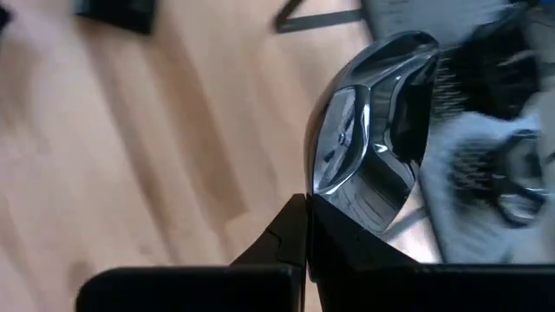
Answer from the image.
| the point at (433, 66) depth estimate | 129 millimeters. |
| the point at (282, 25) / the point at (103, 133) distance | 229 millimeters. |
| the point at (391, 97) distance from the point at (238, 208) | 212 millimeters. |
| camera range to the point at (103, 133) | 241 millimeters. |
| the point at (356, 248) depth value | 64 millimeters. |
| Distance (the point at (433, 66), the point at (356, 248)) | 105 millimeters. |
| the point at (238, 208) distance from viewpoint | 294 millimeters. |
